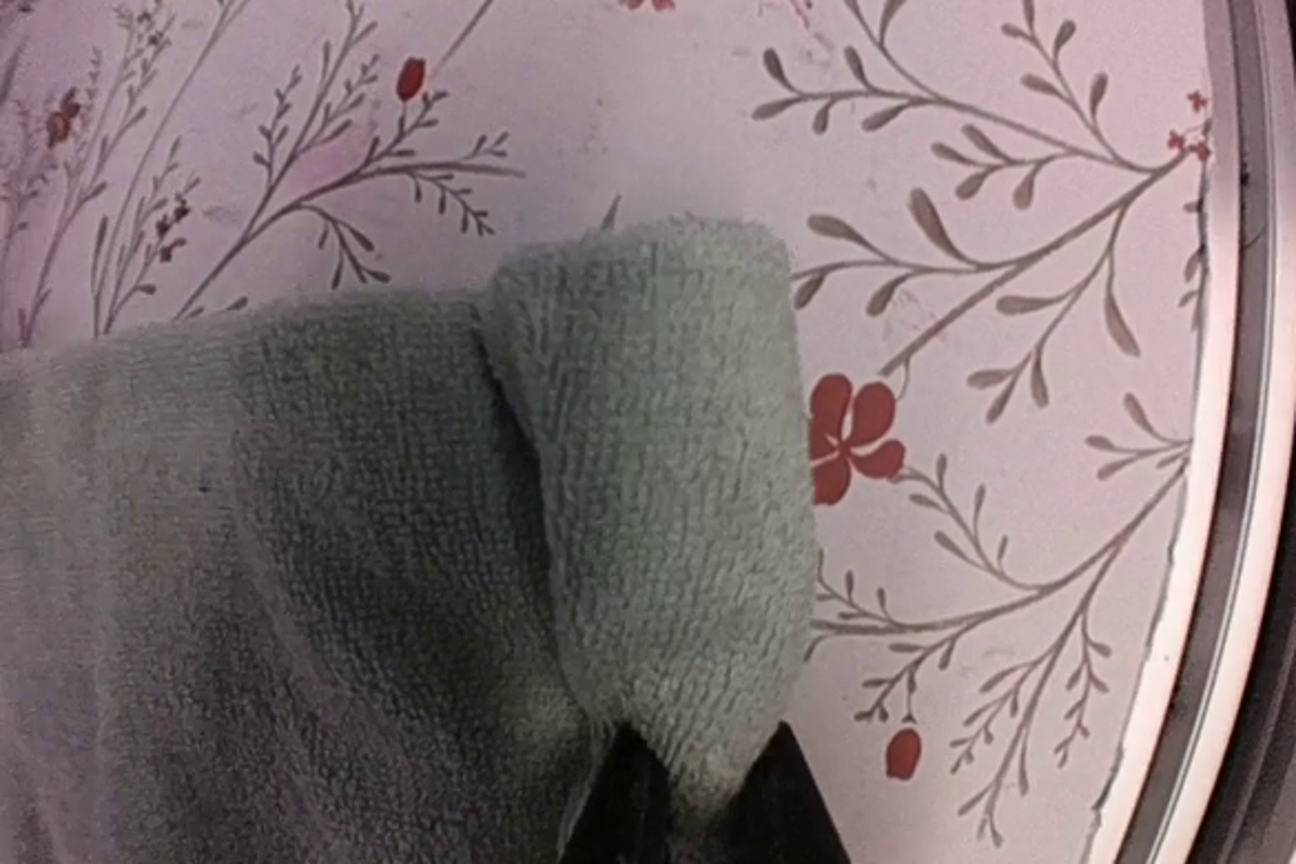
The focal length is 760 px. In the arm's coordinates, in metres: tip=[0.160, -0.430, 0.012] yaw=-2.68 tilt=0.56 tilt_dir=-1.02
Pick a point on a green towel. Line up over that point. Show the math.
Green towel: at (351, 563)
Spot straight below the gripper: (708, 728)
Gap right in the image ~ -0.056 m
Gap up in the image ~ 0.023 m
Image right, in the arm's axes = (cos(yaw), sin(yaw)) = (cos(-2.68), sin(-2.68)) = (-0.895, -0.445)
Image up, in the arm's axes = (-sin(yaw), cos(yaw)) = (0.445, -0.895)
Move = gap right * image right + gap up * image up = -0.056 * (-0.895, -0.445) + 0.023 * (0.445, -0.895) = (0.060, 0.004) m
Goal = tip + move = (0.160, -0.430) + (0.060, 0.004) = (0.220, -0.426) m
Length of the move = sqrt(0.060**2 + 0.004**2) = 0.060 m
Already lined up (within 0.02 m)? 0.060 >= 0.02, so no
